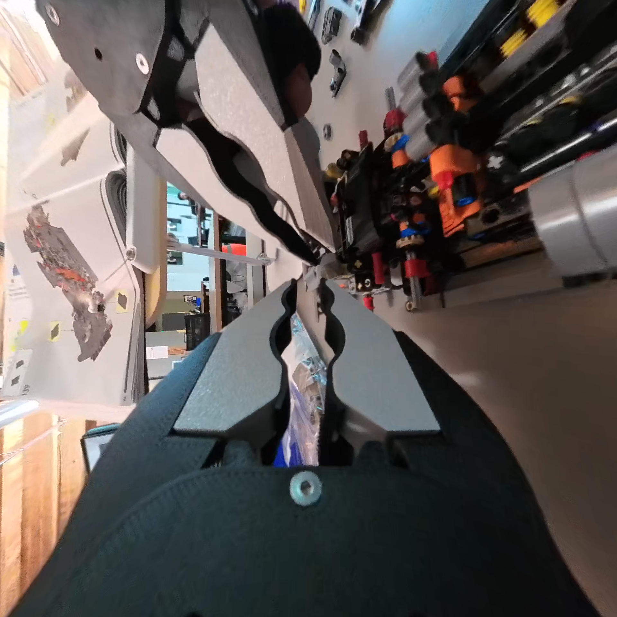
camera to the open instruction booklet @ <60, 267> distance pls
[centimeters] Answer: Approx. 29.7 centimeters
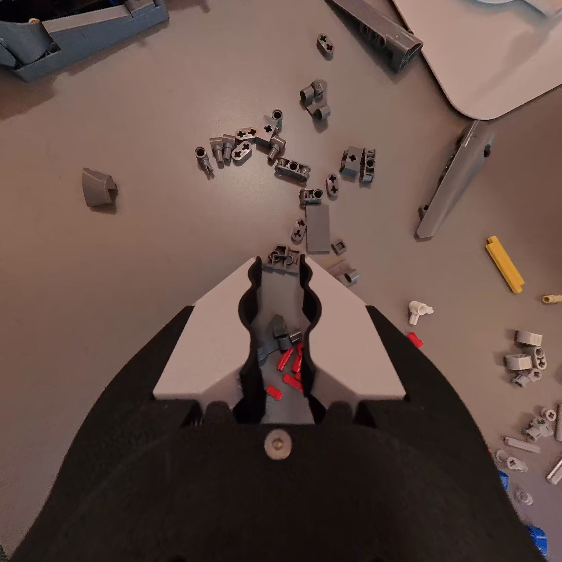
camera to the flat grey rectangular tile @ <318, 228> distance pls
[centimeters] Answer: Approx. 15.8 centimeters
